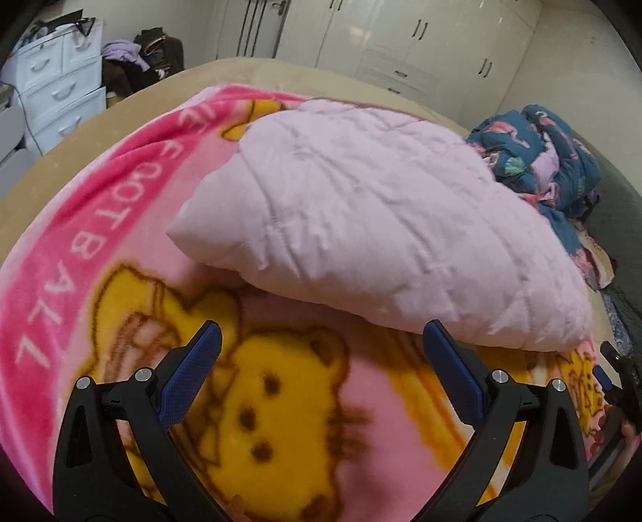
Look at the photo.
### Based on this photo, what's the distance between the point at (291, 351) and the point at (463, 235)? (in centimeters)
14.6 centimeters

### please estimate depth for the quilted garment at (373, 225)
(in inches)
5.7 inches

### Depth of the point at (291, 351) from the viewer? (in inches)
6.4 inches

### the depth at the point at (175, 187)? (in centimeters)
22.3 centimeters

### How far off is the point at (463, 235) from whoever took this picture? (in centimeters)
15.5 centimeters

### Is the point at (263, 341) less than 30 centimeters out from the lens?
Yes

